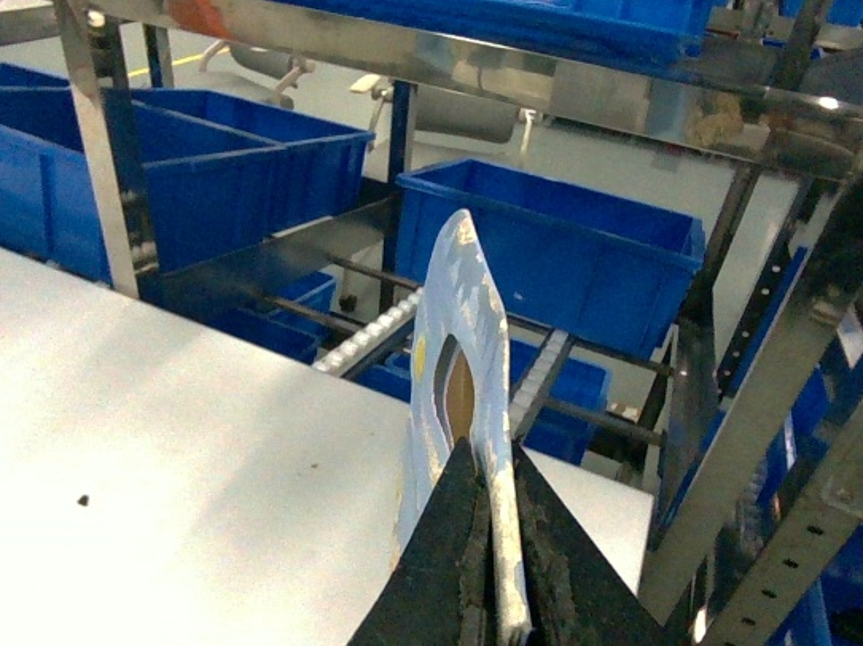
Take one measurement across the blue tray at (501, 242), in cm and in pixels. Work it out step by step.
True size: about 42.5 cm
Endpoints: (402, 215), (684, 292)
Apparent size = sqrt((684 - 402)^2 + (292 - 215)^2) = 292 px
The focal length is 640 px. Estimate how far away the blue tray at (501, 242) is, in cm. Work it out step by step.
Distance from the camera = focal length * true size / apparent size = 640 * 42.5 / 292 = 93.2 cm
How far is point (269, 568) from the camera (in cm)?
46.2
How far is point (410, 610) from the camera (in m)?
0.064
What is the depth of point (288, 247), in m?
0.980
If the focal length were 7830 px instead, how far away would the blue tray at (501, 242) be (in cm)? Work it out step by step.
Distance from the camera = focal length * true size / apparent size = 7830 * 42.5 / 292 = 1139.6 cm
